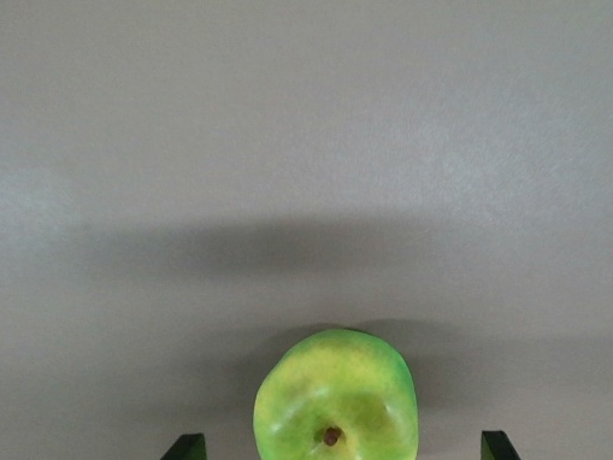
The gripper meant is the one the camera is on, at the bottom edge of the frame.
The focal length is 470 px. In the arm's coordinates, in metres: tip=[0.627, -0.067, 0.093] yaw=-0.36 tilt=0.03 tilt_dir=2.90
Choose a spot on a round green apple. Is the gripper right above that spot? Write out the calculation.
Round green apple: at (336, 407)
Spot straight below the gripper: (351, 400)
Error right in the image ≈ -0.007 m
Error up in the image ≈ -0.002 m
Image right, in the arm's axes = (cos(yaw), sin(yaw)) = (cos(-0.36), sin(-0.36)) = (0.936, -0.352)
Image up, in the arm's axes = (-sin(yaw), cos(yaw)) = (0.352, 0.936)
Move = error right × image right + error up × image up = -0.007 × (0.936, -0.352) + (-0.002) × (0.352, 0.936) = (-0.007, 0.001) m
Goal = tip + move = (0.627, -0.067) + (-0.007, 0.001) = (0.620, -0.066) m
Length of the move = √((-0.007)² + 0.001²) = 0.007 m
Lined up (within 0.02 m)? 0.007 < 0.02, so yes
